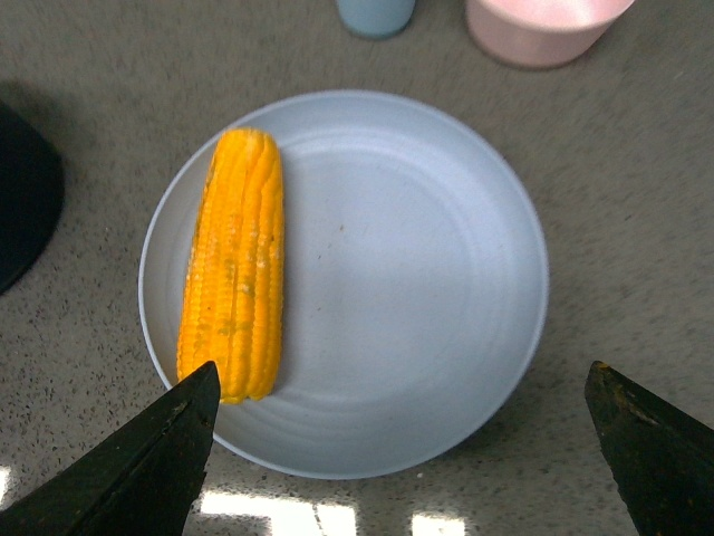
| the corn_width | 4.8cm |
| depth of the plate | 26.8cm |
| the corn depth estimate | 21.3cm |
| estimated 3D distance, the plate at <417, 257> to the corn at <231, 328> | 11.7cm |
